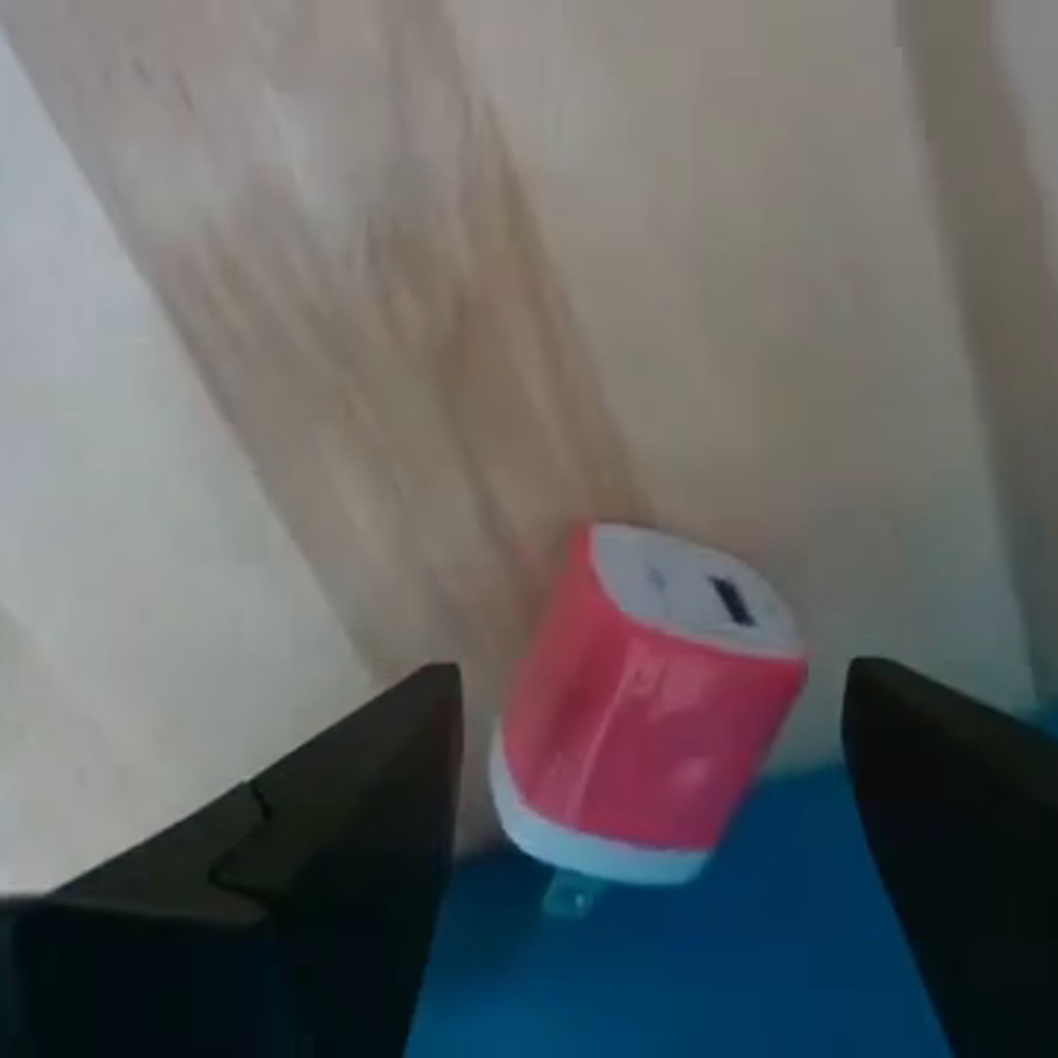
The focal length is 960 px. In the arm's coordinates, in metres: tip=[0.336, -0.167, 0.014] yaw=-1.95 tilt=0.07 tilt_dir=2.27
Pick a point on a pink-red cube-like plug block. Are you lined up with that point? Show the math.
Pink-red cube-like plug block: at (648, 706)
Where the gripper would land: (667, 705)
Gap right in the picture ≈ -0.002 m
Gap up in the picture ≈ 0.002 m
Picture right, in the arm's axes = (cos(yaw), sin(yaw)) = (cos(-1.95), sin(-1.95)) = (-0.370, -0.929)
Picture up, in the arm's axes = (-sin(yaw), cos(yaw)) = (0.929, -0.370)
Move = gap right × picture right + gap up × picture up = -0.002 × (-0.370, -0.929) + 0.002 × (0.929, -0.370) = (0.003, 0.001) m
Target = tip + move = (0.336, -0.167) + (0.003, 0.001) = (0.339, -0.166) m
Distance to move = √(0.003² + 0.001²) = 0.003 m
Lined up (within 0.02 m)? 0.003 < 0.02, so yes
